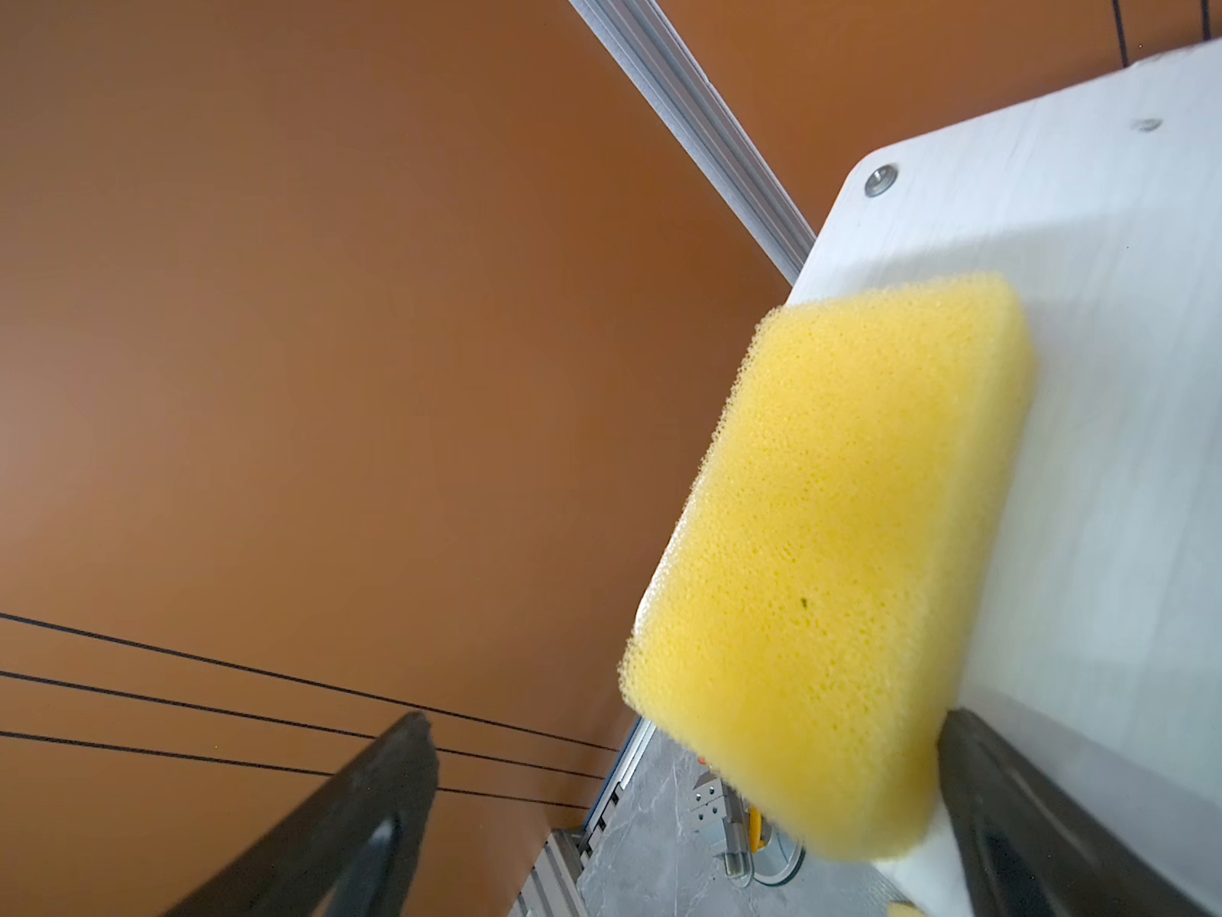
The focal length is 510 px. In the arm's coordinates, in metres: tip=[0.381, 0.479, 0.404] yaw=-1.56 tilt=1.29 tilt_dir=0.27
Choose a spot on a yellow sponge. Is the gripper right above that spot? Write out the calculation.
Yellow sponge: at (796, 647)
Spot straight below the gripper: (728, 752)
Error right in the image ≈ 0.018 m
Error up in the image ≈ 0.015 m
Image right, in the arm's axes = (cos(yaw), sin(yaw)) = (cos(-1.56), sin(-1.56)) = (0.011, -1.000)
Image up, in the arm's axes = (-sin(yaw), cos(yaw)) = (1.000, 0.011)
Move = error right × image right + error up × image up = 0.018 × (0.011, -1.000) + 0.015 × (1.000, 0.011) = (0.015, -0.018) m
Target = tip + move = (0.381, 0.479) + (0.015, -0.018) = (0.396, 0.461) m
Distance to move = √(0.015² + (-0.018)²) = 0.023 m
Lined up (within 0.02 m)? 0.023 ≥ 0.02, so no
